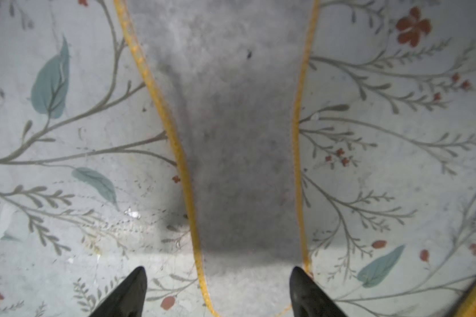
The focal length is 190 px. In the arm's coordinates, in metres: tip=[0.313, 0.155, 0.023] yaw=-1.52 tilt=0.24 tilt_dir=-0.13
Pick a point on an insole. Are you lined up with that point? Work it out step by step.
Insole: at (236, 149)
Spot straight below the gripper: (220, 256)
Error right in the picture ≈ 0.008 m
Error up in the picture ≈ 0.058 m
Picture right, in the arm's axes = (cos(yaw), sin(yaw)) = (cos(-1.52), sin(-1.52)) = (0.051, -0.999)
Picture up, in the arm's axes = (-sin(yaw), cos(yaw)) = (0.999, 0.051)
Move = error right × picture right + error up × picture up = 0.008 × (0.051, -0.999) + 0.058 × (0.999, 0.051) = (0.058, -0.005) m
New position = tip + move = (0.313, 0.155) + (0.058, -0.005) = (0.371, 0.150) m
Distance to move = √(0.058² + (-0.005)²) = 0.058 m
Lined up (within 0.02 m)? 0.058 ≥ 0.02, so no
